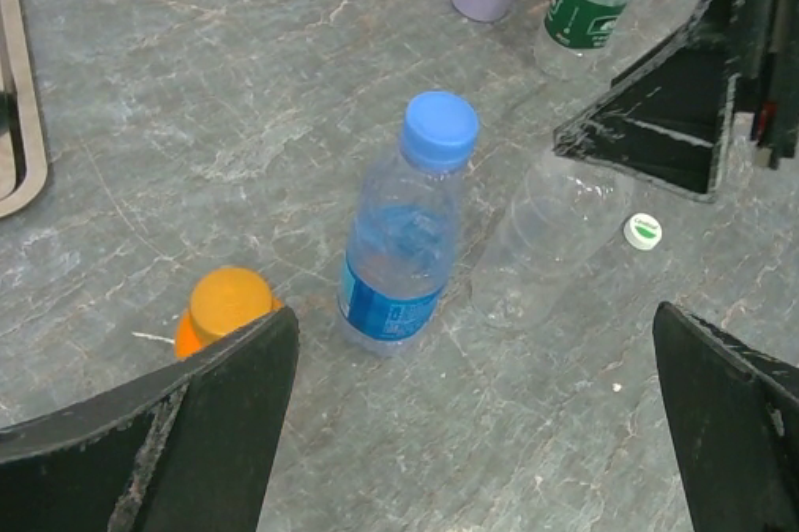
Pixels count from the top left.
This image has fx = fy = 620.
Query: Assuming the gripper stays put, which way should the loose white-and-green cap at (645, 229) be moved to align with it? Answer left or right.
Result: left
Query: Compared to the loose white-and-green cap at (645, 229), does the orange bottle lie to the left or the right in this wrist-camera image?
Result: left
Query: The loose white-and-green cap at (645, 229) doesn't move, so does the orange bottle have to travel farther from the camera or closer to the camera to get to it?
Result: farther
